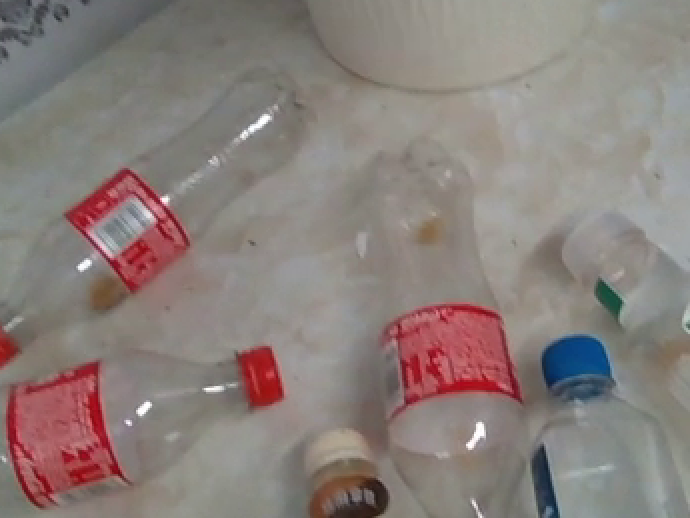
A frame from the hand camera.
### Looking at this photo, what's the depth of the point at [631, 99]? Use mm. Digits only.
501

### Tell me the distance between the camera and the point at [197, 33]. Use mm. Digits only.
641

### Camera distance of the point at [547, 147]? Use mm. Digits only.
490

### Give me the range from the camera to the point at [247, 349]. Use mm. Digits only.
448

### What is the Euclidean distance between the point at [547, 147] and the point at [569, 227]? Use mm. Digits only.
65

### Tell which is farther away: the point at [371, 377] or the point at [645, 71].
point at [645, 71]

